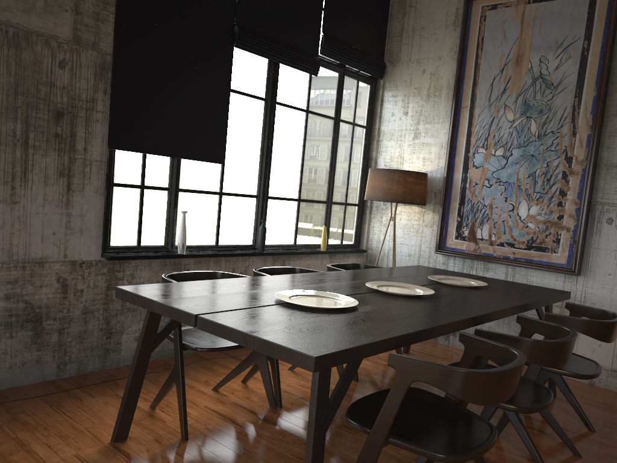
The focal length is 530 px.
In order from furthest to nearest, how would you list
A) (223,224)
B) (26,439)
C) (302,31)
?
1. (302,31)
2. (223,224)
3. (26,439)

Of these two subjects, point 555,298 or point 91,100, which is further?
point 555,298

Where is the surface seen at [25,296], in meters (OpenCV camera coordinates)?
(-2.14, 0.36, 4.04)

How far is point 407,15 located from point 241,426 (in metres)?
5.57

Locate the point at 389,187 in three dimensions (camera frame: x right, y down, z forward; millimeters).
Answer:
(944, -710, 6221)

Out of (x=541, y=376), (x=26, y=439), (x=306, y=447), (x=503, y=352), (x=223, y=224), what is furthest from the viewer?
(x=223, y=224)

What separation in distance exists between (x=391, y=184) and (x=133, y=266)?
10.1 feet

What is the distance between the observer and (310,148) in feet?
20.9

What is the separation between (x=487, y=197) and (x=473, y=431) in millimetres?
4010

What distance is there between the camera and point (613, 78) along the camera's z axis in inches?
211

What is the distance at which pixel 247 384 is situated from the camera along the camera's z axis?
15.0ft

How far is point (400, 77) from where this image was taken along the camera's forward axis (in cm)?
697

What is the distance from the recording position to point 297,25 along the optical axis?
582 cm

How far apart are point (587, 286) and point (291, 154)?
3471 millimetres

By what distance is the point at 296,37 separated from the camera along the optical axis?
229 inches

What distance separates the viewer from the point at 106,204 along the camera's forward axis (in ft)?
14.7

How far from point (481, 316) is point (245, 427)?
5.89 ft

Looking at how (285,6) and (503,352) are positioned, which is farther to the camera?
(285,6)

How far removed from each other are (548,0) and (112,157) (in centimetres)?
477

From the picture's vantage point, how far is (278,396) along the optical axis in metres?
4.17

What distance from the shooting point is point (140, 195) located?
476cm

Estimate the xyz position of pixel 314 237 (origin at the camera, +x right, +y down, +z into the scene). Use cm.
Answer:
(7, -14, 664)

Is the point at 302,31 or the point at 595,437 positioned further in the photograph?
the point at 302,31
